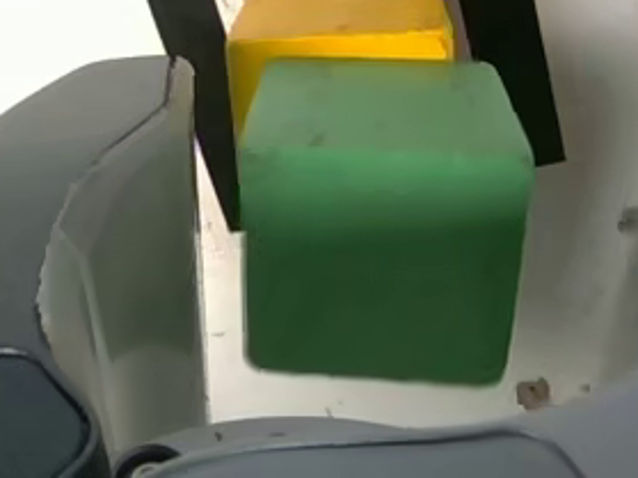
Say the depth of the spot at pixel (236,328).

289 mm.

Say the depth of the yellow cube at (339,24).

163 mm.

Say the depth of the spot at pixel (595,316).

282 mm.

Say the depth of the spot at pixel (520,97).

247 mm.

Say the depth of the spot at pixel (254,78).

161 mm.

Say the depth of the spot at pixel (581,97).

247 mm.

